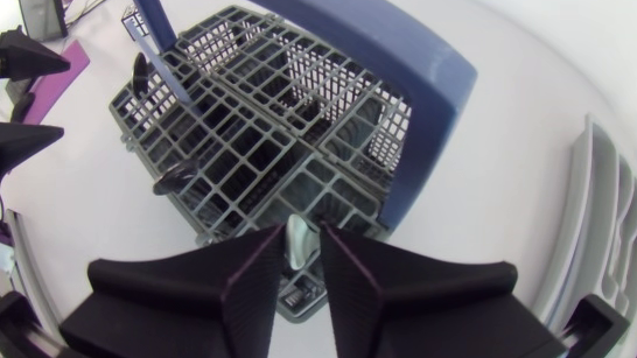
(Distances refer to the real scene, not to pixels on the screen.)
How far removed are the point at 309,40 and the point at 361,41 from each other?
0.479ft

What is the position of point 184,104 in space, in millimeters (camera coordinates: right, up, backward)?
(-88, 49, -155)

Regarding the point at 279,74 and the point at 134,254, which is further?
the point at 134,254

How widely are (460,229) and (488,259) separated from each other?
4.8 cm

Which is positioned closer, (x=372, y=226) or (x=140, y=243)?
(x=372, y=226)

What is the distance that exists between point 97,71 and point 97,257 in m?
0.370

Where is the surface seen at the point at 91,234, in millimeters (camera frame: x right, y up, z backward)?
(-284, -78, -239)

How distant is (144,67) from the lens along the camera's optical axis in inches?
6.43

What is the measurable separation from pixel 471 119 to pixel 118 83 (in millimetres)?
537

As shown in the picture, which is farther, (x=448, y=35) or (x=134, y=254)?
(x=448, y=35)

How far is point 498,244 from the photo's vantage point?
0.229 m

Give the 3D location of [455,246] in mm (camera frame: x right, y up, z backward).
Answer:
(135, -68, -232)

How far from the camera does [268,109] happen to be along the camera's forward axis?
148 millimetres

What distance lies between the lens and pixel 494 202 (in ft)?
0.806

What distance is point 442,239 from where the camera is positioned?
23.5 cm

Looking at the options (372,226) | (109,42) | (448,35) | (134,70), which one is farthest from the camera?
(109,42)

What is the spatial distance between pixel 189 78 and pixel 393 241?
8.68 inches

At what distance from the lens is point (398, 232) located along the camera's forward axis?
9.46 inches

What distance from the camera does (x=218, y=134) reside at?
0.149 m

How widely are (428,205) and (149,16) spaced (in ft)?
0.971

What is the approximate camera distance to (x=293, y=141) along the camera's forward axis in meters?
0.137

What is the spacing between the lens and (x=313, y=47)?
0.556 ft

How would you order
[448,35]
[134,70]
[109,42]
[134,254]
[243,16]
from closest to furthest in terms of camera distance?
[134,70] → [243,16] → [134,254] → [448,35] → [109,42]
